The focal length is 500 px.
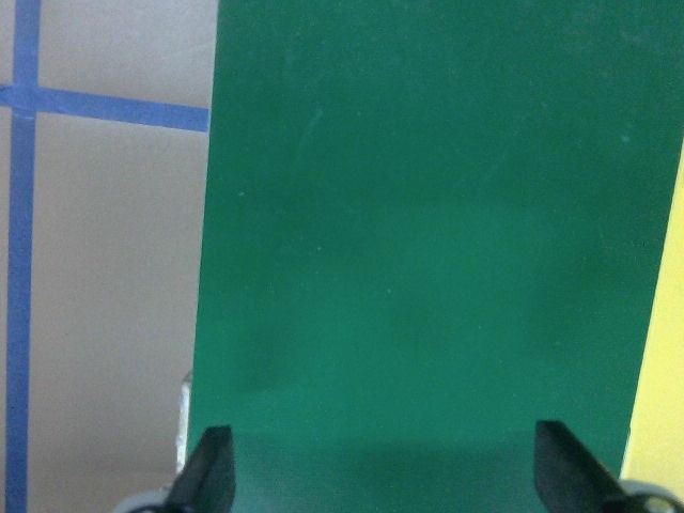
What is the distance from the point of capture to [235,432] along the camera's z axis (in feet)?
0.54

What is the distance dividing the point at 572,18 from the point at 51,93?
20.3cm

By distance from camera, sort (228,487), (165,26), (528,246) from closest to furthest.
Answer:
(228,487)
(528,246)
(165,26)

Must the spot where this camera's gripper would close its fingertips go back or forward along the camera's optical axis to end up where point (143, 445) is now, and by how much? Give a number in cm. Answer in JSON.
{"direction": "forward", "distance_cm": 7.6}

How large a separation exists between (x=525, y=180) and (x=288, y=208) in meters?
0.08

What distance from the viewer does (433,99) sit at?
0.502 feet

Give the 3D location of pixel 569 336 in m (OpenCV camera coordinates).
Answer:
(0.075, 0.027, 0.166)

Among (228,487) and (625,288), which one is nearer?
(228,487)

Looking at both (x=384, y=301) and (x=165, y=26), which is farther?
(x=165, y=26)

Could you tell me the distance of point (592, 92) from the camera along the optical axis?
0.15 meters

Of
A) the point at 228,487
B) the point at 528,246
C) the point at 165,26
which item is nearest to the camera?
the point at 228,487

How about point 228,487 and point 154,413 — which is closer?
point 228,487

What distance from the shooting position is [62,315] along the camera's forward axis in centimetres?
22.4

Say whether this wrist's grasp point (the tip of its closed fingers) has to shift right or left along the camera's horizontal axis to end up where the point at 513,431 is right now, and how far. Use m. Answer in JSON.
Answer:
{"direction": "right", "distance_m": 0.046}

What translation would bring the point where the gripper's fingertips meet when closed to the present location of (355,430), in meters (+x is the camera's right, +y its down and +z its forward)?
(-0.008, 0.001, 0.007)

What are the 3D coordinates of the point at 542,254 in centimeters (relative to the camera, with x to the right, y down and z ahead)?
(6.4, -0.1, 16.2)

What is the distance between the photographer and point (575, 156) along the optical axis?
158 mm

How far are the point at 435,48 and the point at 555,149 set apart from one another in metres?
0.05

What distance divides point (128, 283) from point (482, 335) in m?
0.15

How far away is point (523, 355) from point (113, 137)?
0.19 m

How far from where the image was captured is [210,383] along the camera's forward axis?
0.16 meters

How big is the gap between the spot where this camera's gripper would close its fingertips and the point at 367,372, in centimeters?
2.0

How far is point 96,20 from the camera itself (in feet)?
0.68

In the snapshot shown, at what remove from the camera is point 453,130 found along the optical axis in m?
0.15

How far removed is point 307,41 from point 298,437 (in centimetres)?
12.6

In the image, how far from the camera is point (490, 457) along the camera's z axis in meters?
0.17

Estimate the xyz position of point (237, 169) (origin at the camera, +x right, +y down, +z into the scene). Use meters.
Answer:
(-0.032, -0.027, 0.151)
